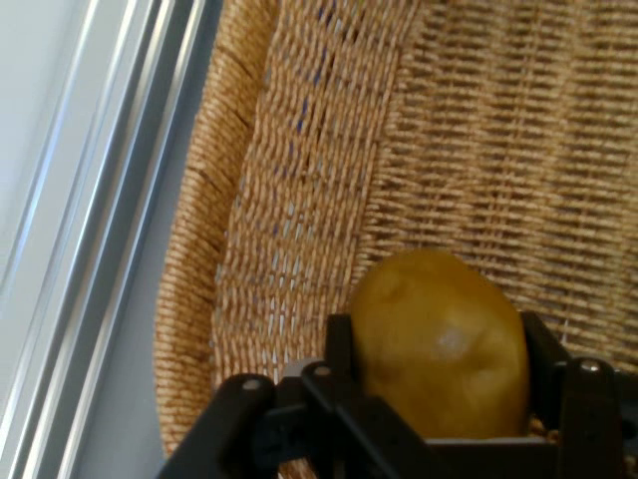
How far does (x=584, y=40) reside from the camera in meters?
0.234

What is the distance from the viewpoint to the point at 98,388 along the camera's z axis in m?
0.349

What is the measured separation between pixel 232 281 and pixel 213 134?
0.177 feet

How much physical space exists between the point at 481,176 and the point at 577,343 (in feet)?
0.234

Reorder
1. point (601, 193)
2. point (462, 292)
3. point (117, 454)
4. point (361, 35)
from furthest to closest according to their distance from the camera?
point (117, 454) > point (361, 35) > point (601, 193) > point (462, 292)

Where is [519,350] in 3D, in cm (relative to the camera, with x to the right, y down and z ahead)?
(5.2, 2.9, 15.7)

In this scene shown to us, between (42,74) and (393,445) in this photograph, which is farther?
(42,74)

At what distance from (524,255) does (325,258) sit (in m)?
0.077

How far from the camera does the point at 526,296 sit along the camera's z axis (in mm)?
225

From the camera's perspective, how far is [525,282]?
0.226 metres

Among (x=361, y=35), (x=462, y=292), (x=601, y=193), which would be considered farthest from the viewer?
(x=361, y=35)

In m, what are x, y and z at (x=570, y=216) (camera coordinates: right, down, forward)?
(0.092, -0.009, 0.223)

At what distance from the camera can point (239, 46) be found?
210 millimetres

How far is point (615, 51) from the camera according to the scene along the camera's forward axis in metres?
0.230

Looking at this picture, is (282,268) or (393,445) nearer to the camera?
(393,445)

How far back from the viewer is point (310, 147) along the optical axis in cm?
24.6

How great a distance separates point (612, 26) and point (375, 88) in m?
0.092

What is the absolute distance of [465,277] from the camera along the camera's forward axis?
6.73 inches

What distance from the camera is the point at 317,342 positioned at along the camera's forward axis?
24.1cm

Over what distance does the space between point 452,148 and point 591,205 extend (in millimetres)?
57

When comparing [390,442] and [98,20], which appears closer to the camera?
[390,442]

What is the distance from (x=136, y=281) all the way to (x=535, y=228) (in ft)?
0.759

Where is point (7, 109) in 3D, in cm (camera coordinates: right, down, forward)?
(-19.6, -8.2, 38.3)
